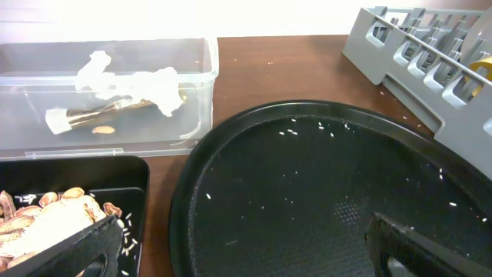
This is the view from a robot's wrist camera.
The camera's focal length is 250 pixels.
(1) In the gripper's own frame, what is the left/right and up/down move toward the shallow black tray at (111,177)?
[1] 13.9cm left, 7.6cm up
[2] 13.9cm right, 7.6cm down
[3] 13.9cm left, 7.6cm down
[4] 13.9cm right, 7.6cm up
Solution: [3] 13.9cm left, 7.6cm down
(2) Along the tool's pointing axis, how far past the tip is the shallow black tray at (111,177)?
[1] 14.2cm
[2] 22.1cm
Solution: [1] 14.2cm
